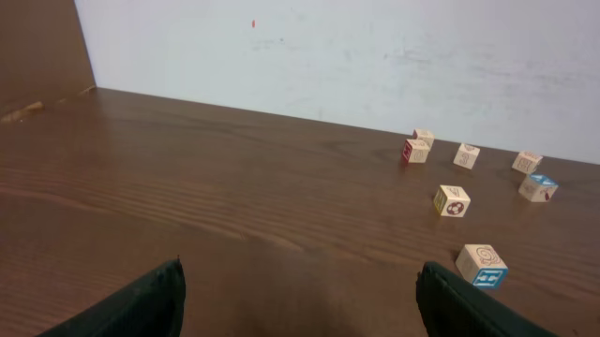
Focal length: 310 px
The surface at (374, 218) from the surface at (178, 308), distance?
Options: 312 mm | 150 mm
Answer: 312 mm
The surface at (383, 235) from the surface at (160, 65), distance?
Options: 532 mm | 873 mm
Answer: 532 mm
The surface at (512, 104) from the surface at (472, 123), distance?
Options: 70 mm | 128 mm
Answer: 70 mm
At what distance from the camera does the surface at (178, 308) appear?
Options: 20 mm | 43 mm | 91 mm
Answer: 91 mm
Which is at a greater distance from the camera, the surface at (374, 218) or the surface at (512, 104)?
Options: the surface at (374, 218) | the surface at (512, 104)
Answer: the surface at (512, 104)
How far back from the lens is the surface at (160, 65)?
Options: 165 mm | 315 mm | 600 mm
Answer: 600 mm
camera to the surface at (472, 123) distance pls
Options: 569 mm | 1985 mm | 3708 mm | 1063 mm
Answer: 569 mm
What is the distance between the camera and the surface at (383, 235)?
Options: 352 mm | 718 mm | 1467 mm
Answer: 352 mm
